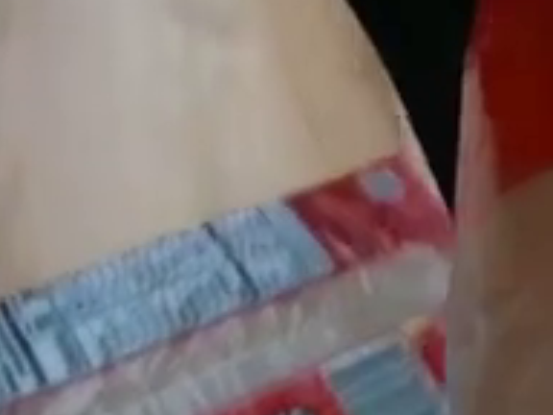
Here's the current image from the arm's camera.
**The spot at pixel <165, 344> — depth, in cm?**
27.1 cm

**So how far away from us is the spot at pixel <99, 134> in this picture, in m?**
0.341 m

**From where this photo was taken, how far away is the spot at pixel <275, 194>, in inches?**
12.8 in

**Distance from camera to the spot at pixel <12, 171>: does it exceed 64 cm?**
nope

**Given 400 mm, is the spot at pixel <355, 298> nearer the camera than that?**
yep

